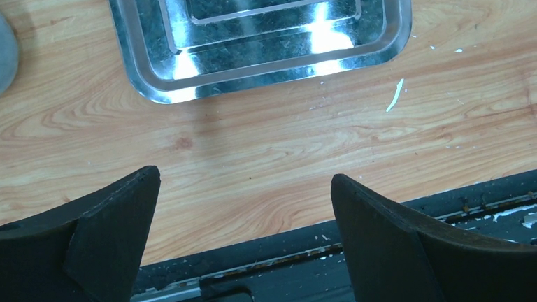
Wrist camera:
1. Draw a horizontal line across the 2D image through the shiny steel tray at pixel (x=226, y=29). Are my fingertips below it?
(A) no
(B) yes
(B) yes
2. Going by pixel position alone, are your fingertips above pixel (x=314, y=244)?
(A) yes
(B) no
(A) yes
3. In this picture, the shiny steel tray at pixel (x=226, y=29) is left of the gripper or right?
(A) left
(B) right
(A) left
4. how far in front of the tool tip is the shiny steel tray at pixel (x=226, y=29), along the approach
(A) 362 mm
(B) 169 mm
(B) 169 mm
